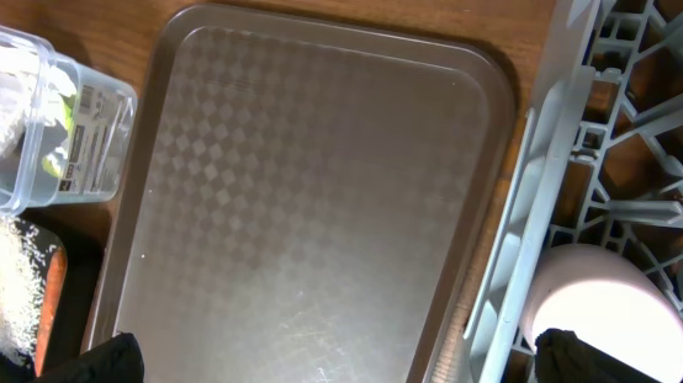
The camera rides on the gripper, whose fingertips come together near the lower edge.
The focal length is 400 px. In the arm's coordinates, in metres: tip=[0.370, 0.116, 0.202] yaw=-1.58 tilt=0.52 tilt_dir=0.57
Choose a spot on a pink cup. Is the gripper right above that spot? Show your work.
Pink cup: pixel (612, 308)
Going straight down, the gripper lands at: (416, 267)
Gap right in the picture: about 0.092 m
Gap up in the picture: about -0.002 m
Picture right, in the arm's axes = (cos(yaw), sin(yaw)) = (cos(-1.58), sin(-1.58)) = (-0.009, -1.000)
Picture up, in the arm's axes = (-sin(yaw), cos(yaw)) = (1.000, -0.009)
Move = gap right * picture right + gap up * picture up = 0.092 * (-0.009, -1.000) + (-0.002) * (1.000, -0.009) = (-0.003, -0.092) m
Target = tip + move = (0.370, 0.116) + (-0.003, -0.092) = (0.367, 0.024) m
Distance to move = sqrt((-0.003)^2 + (-0.092)^2) = 0.092 m
Lined up (within 0.02 m)? 0.092 >= 0.02, so no
